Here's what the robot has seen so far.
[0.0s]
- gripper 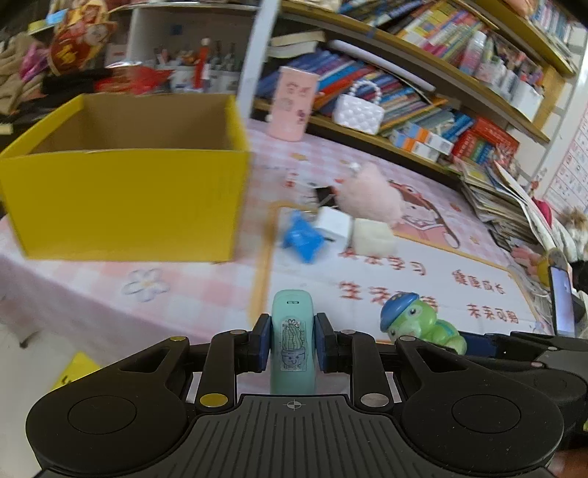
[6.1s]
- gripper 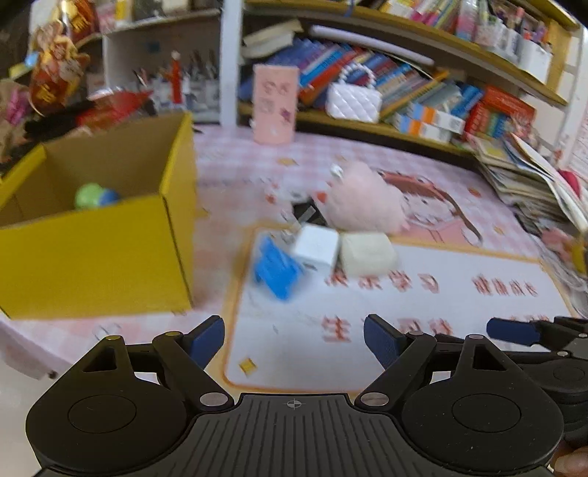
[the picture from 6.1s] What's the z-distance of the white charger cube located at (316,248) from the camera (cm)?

It's 27.0 centimetres away.

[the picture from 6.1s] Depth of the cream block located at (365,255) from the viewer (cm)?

Roughly 26.9 centimetres from the viewpoint.

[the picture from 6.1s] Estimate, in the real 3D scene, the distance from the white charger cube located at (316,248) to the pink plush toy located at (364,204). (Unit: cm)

They're about 7.8 centimetres apart.

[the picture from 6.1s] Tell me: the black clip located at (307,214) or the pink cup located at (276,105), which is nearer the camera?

the black clip

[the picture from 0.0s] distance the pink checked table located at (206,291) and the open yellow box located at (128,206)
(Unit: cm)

Looks like 10.2 centimetres.

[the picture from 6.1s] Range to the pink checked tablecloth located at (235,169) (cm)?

Estimated at 43.4 centimetres.

